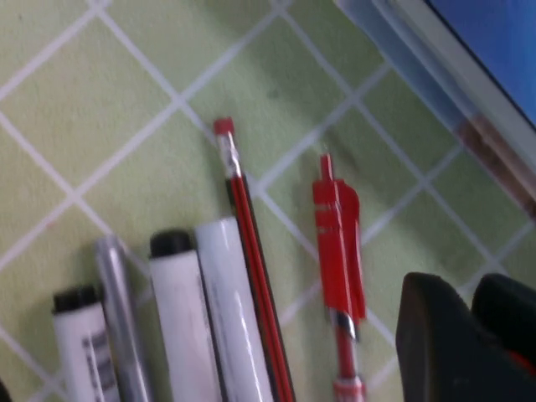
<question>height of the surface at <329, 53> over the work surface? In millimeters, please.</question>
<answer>approximately 0 mm</answer>
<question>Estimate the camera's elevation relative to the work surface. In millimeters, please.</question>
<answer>approximately 172 mm</answer>
